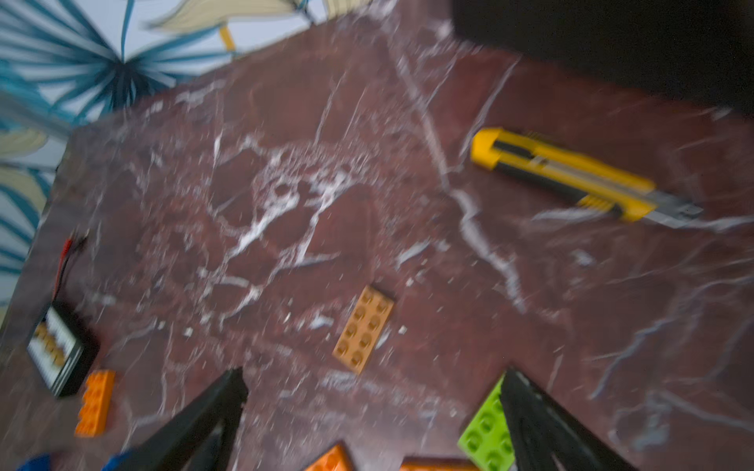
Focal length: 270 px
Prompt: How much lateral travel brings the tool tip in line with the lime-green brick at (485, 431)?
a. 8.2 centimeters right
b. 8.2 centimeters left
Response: a

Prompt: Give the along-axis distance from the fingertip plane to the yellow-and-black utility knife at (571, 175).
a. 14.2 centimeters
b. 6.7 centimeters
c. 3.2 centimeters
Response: a

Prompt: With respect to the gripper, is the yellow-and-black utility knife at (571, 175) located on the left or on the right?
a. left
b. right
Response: b

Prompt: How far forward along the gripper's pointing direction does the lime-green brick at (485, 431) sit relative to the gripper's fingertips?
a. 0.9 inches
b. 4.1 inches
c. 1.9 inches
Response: c

